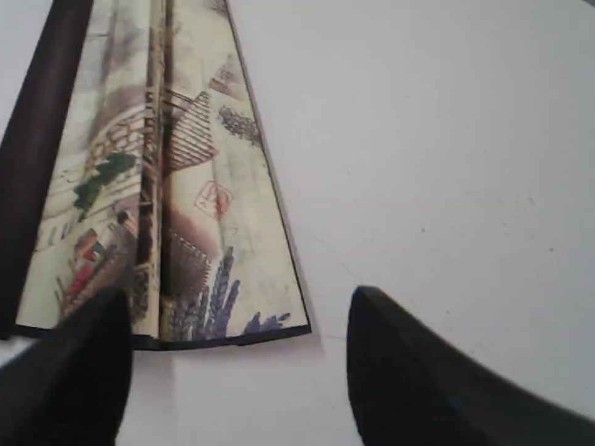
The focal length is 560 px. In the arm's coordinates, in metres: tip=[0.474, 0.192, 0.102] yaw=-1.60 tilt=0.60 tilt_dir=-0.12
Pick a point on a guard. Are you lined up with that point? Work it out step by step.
Guard: pixel (15, 186)
Going straight down, the gripper lands at: (210, 334)
Error right in the picture ≈ -0.086 m
Error up in the picture ≈ 0.062 m
Picture right, in the arm's axes = (cos(yaw), sin(yaw)) = (cos(-1.60), sin(-1.60)) = (-0.029, -1.000)
Picture up, in the arm's axes = (-sin(yaw), cos(yaw)) = (1.000, -0.029)
Move = error right × picture right + error up × picture up = -0.086 × (-0.029, -1.000) + 0.062 × (1.000, -0.029) = (0.064, 0.084) m
Goal = tip + move = (0.474, 0.192) + (0.064, 0.084) = (0.538, 0.276) m
Distance to move = √(0.064² + 0.084²) = 0.106 m
Lined up (within 0.02 m)? 0.106 ≥ 0.02, so no
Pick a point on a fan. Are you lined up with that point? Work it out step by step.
Fan: pixel (182, 186)
Going straight down, the gripper lands at: (210, 334)
Error right in the picture ≈ -0.014 m
Error up in the picture ≈ 0.065 m
Picture right, in the arm's axes = (cos(yaw), sin(yaw)) = (cos(-1.60), sin(-1.60)) = (-0.029, -1.000)
Picture up, in the arm's axes = (-sin(yaw), cos(yaw)) = (1.000, -0.029)
Move = error right × picture right + error up × picture up = -0.014 × (-0.029, -1.000) + 0.065 × (1.000, -0.029) = (0.065, 0.012) m
Goal = tip + move = (0.474, 0.192) + (0.065, 0.012) = (0.539, 0.204) m
Distance to move = √(0.065² + 0.012²) = 0.066 m
Lined up (within 0.02 m)? 0.066 ≥ 0.02, so no
